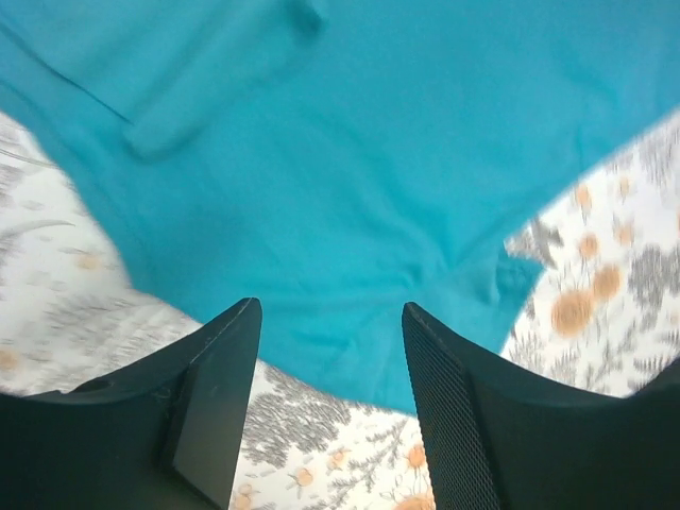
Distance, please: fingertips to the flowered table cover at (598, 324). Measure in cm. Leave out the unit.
31.4

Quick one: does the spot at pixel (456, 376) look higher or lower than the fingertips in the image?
lower

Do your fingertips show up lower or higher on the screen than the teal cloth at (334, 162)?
lower

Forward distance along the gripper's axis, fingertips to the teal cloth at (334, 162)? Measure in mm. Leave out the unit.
141

